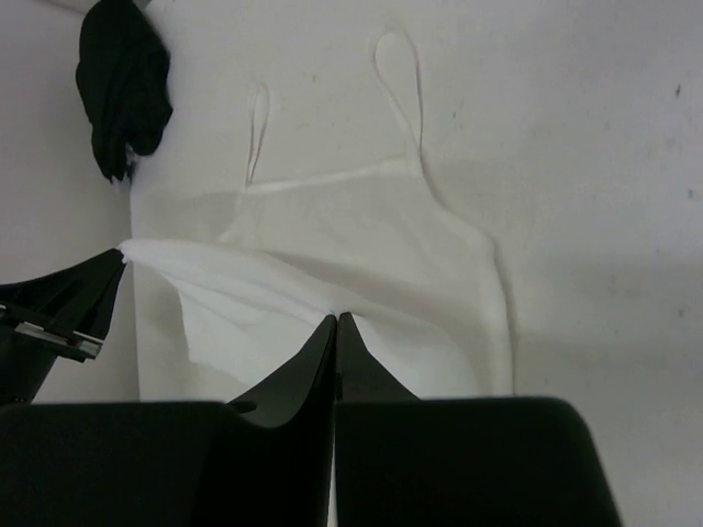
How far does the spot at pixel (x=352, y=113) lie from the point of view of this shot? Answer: 298 mm.
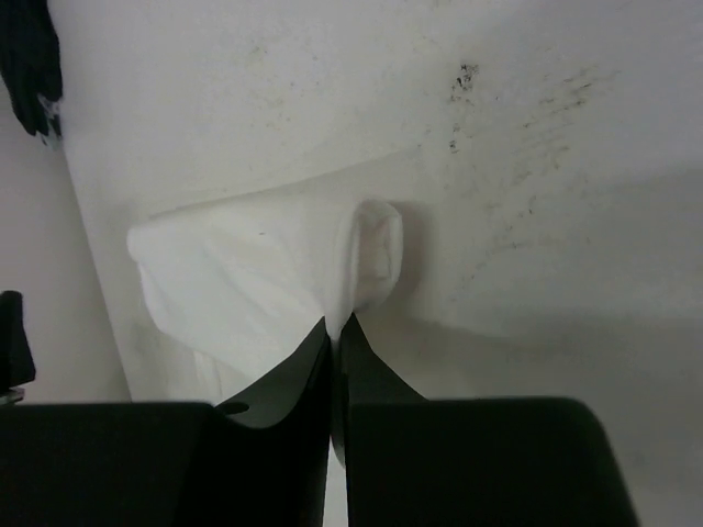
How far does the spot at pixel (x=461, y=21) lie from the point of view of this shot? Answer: 116 mm.
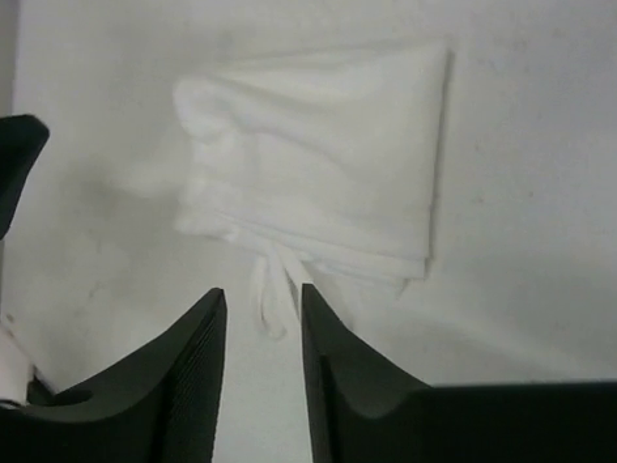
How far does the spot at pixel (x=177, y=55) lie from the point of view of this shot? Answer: 355 mm.
